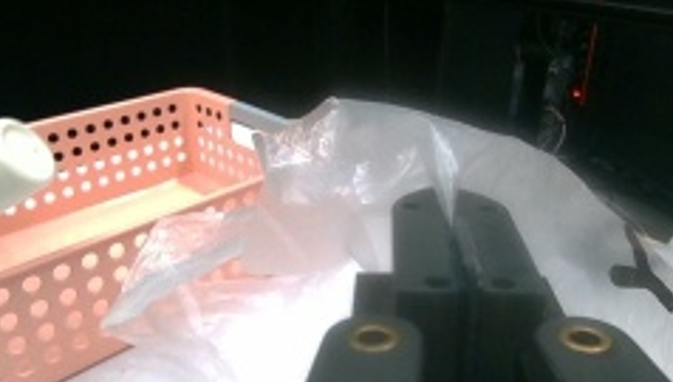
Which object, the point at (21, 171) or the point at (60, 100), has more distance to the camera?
The point at (60, 100)

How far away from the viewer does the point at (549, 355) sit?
About 6.6 cm

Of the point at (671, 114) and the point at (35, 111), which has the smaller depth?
The point at (35, 111)

